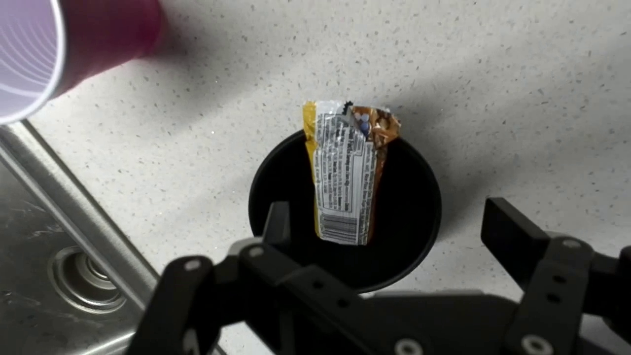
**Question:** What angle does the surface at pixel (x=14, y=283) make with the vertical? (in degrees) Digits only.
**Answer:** 87

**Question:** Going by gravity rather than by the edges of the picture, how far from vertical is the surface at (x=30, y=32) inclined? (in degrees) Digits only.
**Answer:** 21

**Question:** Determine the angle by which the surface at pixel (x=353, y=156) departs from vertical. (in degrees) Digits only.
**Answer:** 83

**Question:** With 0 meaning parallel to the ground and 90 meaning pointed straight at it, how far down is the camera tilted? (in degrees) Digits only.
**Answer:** 66

